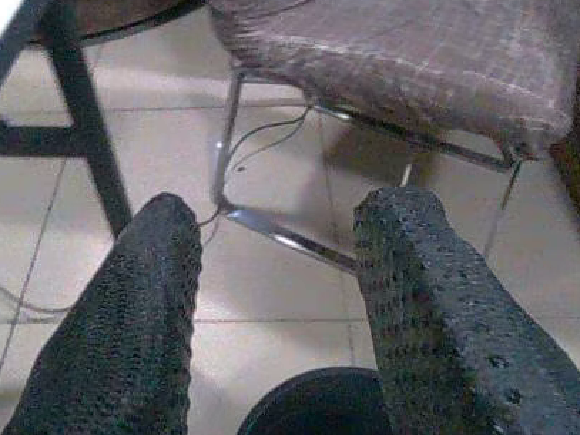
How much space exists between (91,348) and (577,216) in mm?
1149

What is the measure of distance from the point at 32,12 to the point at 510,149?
1.871 feet

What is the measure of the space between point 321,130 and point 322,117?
0.039 metres

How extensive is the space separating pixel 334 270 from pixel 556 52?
0.474 meters

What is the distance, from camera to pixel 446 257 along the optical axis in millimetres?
77

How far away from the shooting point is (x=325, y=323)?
947 millimetres

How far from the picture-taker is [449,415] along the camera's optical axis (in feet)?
0.217

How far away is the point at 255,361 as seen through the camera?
0.904 metres

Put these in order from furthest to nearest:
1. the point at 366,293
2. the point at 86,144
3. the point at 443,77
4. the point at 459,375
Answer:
the point at 443,77 > the point at 86,144 > the point at 366,293 > the point at 459,375

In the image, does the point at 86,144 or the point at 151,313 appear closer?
the point at 151,313

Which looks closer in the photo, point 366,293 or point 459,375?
point 459,375

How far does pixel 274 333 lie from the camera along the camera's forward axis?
36.73 inches

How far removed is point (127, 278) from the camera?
0.072 meters

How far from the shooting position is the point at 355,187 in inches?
44.02

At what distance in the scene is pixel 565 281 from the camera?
1.004 meters

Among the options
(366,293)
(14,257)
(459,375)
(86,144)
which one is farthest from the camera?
(14,257)

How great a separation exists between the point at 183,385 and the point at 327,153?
110.9cm

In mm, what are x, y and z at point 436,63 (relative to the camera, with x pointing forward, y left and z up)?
(690, -171, 181)

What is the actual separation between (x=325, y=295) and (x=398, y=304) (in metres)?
0.899

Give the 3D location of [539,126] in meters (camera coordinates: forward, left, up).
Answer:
(0.656, -0.270, 0.100)

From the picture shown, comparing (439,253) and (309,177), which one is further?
(309,177)

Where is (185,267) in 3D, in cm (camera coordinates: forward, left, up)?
(8.0, 1.4, -0.7)

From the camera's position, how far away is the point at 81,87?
487 mm
